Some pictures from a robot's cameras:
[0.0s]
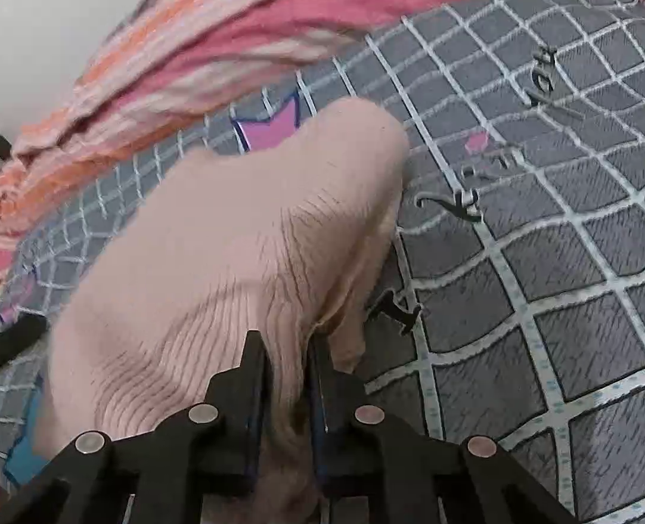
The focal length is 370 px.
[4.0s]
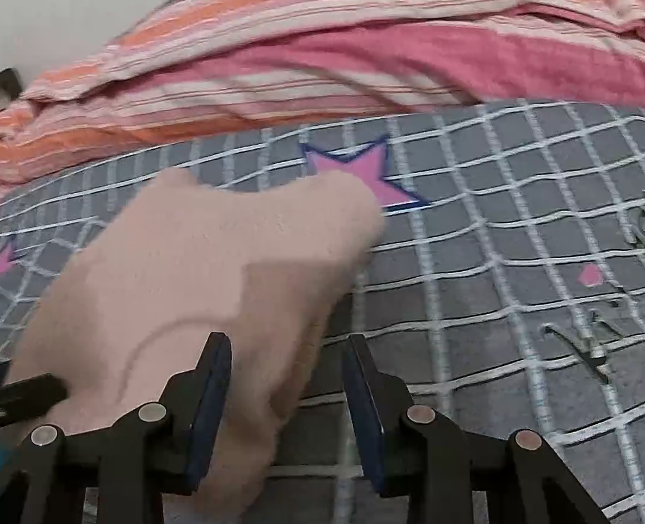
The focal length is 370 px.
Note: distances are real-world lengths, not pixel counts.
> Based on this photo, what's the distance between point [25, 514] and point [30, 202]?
57.1 cm
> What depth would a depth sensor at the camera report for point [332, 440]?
14.3 cm
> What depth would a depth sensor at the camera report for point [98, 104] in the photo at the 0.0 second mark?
44.1 cm
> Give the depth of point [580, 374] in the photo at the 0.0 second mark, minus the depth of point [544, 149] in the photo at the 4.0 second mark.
-16.8 cm
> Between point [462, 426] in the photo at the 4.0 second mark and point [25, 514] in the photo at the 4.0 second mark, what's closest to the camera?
Point [25, 514] in the photo at the 4.0 second mark
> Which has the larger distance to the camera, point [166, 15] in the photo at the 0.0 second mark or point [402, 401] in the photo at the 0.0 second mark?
Point [166, 15] in the photo at the 0.0 second mark
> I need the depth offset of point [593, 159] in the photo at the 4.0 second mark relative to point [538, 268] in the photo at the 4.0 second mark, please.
3.3 cm
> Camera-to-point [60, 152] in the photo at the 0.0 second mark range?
51.7 cm
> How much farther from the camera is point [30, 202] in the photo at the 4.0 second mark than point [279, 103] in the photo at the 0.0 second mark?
7.0 cm
